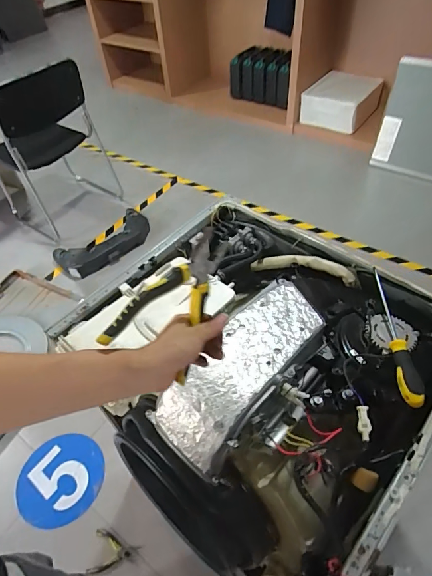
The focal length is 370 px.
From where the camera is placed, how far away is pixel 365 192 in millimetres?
1849

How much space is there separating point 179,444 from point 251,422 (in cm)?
11.6

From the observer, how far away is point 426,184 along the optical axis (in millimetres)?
1655

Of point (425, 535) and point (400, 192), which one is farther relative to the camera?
point (400, 192)

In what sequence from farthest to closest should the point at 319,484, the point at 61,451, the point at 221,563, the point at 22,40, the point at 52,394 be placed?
the point at 22,40 → the point at 61,451 → the point at 221,563 → the point at 319,484 → the point at 52,394

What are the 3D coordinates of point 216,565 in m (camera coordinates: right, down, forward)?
(0.001, 0.513, 0.686)

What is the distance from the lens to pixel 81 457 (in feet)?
4.104

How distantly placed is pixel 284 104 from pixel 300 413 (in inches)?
72.99

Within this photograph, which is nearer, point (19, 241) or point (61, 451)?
point (61, 451)

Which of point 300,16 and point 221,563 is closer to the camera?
point 221,563

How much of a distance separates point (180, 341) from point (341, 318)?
0.357 m

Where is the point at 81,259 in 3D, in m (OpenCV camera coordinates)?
(-0.604, -0.130, 1.665)

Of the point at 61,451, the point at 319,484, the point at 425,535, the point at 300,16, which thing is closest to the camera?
the point at 319,484

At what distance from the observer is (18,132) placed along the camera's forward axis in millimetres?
1348

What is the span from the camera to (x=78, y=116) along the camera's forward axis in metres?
1.477

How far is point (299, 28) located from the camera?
160.1 centimetres

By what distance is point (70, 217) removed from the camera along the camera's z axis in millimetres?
1903

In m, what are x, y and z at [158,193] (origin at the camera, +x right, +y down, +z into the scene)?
(-0.301, -0.496, 1.943)

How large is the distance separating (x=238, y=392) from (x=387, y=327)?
273 millimetres

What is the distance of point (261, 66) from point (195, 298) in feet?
5.815

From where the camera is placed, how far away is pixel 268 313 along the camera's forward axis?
62.6cm

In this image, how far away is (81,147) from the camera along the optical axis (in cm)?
205.1

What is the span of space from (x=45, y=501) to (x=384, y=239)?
1804mm
